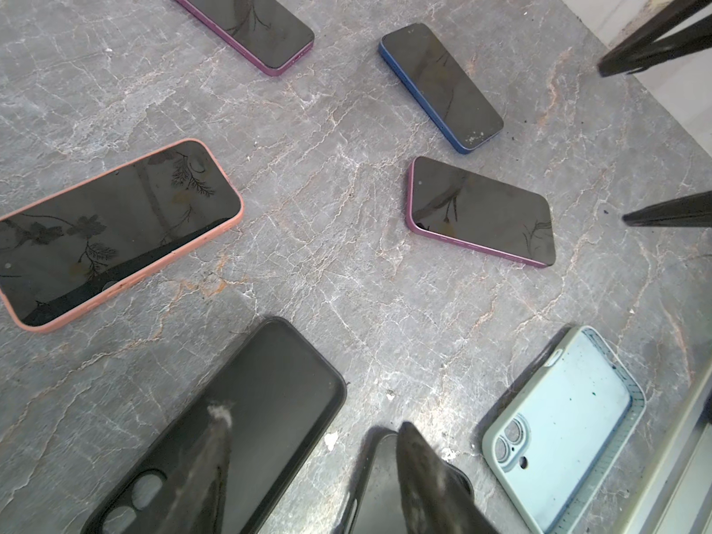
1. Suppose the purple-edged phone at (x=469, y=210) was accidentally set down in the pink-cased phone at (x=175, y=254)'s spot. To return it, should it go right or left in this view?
right
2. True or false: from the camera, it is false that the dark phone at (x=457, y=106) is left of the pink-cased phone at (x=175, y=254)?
true
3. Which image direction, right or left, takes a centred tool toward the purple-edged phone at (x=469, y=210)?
right
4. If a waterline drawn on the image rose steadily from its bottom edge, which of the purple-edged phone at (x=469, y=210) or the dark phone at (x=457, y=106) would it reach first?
the purple-edged phone
